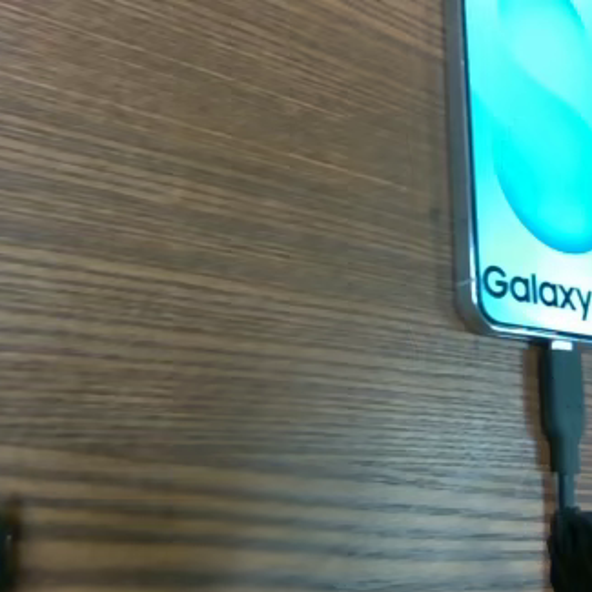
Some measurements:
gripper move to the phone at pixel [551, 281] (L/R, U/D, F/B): right: 2.9 inches; up: 0.5 inches; forward: 3.2 inches
